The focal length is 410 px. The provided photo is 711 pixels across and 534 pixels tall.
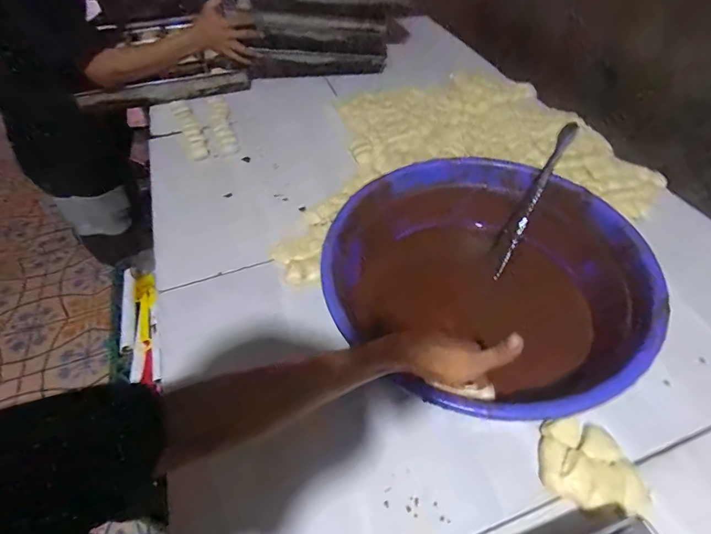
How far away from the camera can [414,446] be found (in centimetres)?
52.1

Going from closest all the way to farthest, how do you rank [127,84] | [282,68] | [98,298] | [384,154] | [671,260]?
[671,260], [384,154], [127,84], [282,68], [98,298]

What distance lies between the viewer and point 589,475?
47.8cm

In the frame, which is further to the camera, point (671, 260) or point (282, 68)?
point (282, 68)

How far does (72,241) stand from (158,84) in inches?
49.78

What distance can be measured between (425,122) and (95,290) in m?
1.741

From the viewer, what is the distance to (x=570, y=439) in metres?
0.506

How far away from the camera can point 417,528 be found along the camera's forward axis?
0.472m

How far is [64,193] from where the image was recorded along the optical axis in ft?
4.326

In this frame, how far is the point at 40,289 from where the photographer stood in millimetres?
1900

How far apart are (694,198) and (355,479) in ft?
3.569

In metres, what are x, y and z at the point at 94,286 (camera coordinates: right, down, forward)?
(-1.241, 0.093, 1.927)

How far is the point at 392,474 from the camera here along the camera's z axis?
19.94 inches

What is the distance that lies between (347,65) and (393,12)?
0.204 meters

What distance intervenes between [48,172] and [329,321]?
43.24 inches

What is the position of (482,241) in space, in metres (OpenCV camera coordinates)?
(0.216, -0.043, 0.690)

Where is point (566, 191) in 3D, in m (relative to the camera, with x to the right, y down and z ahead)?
(0.318, -0.114, 0.612)

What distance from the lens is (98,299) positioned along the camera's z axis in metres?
1.862

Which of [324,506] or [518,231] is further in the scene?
[518,231]

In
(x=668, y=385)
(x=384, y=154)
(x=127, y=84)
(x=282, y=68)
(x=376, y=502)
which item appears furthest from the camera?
(x=282, y=68)

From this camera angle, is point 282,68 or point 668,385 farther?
point 282,68

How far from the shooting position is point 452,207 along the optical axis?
697 millimetres

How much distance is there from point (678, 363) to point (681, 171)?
67.9 cm
